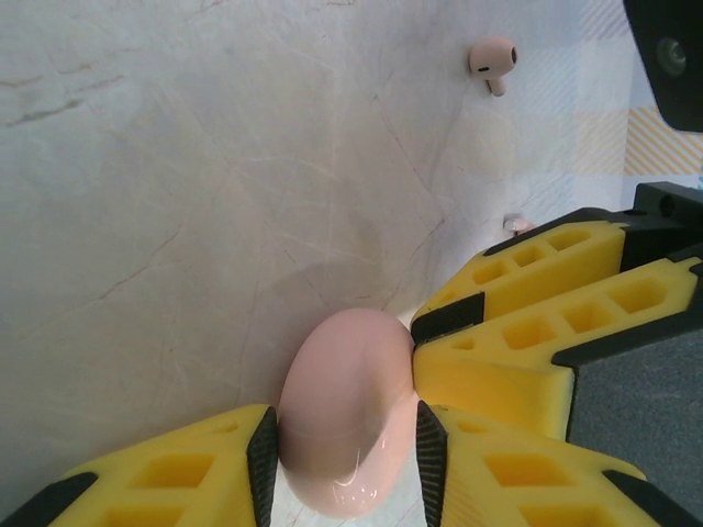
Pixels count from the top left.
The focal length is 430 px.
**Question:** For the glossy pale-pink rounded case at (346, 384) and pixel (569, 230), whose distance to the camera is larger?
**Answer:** pixel (569, 230)

